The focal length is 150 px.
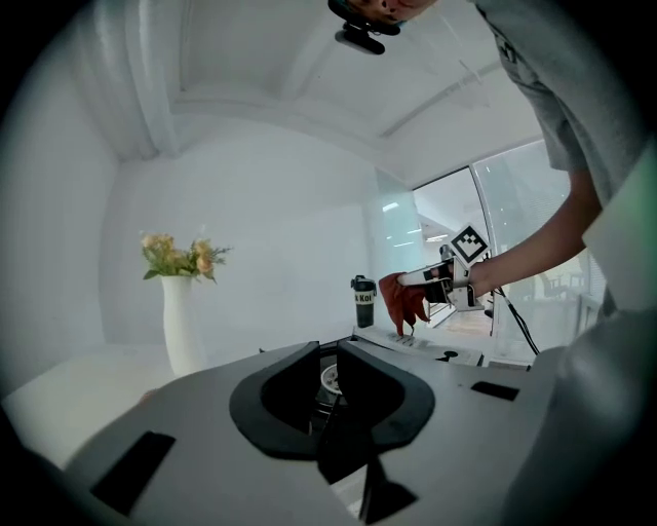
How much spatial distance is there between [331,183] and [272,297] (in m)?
1.09

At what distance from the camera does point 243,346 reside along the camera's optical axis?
45.5 cm

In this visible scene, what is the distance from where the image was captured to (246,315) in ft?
2.99

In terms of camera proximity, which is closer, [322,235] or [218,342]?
[218,342]

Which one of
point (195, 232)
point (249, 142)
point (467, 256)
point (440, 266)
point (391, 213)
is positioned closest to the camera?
point (467, 256)

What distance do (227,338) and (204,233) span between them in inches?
26.67

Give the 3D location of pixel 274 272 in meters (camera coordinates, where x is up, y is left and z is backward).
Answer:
(-0.047, 0.356, -1.028)

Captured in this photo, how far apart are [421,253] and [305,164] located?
178.1 centimetres

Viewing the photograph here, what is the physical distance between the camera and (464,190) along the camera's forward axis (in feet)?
5.40

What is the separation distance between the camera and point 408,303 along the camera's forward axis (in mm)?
315

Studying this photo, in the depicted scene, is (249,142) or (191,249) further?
(249,142)

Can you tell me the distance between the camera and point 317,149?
129.9cm

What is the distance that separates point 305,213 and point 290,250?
0.33 meters

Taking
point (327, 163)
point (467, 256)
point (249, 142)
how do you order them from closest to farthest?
1. point (467, 256)
2. point (249, 142)
3. point (327, 163)

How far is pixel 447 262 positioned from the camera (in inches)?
10.11

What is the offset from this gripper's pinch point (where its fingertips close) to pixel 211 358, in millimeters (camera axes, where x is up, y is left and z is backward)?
(-214, 340, -240)

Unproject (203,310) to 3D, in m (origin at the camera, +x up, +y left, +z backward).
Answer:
(-0.274, 0.750, -0.784)

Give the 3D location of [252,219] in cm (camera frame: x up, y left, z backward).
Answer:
(31.8, 51.0, -97.8)

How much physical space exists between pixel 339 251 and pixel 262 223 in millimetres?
645

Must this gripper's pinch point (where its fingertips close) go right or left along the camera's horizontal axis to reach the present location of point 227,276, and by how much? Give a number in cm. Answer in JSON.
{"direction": "left", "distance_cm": 63.1}

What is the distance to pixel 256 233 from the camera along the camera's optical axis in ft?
3.24

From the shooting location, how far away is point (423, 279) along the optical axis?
0.924 ft

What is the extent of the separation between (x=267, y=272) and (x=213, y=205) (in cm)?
58.4

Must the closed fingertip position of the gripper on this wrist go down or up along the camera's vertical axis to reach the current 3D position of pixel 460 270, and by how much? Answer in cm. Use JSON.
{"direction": "up", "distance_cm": 4.5}

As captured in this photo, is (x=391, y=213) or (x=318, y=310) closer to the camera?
(x=318, y=310)

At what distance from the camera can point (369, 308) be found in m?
0.59

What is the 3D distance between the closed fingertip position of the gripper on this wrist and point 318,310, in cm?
109.6
